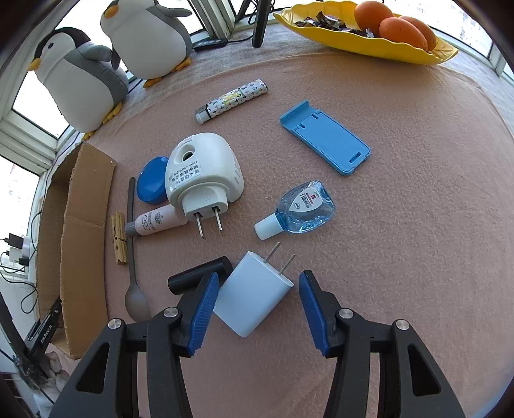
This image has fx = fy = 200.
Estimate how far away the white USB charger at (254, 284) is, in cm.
12.1
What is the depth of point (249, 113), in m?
0.178
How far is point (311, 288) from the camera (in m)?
0.095
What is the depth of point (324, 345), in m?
0.062
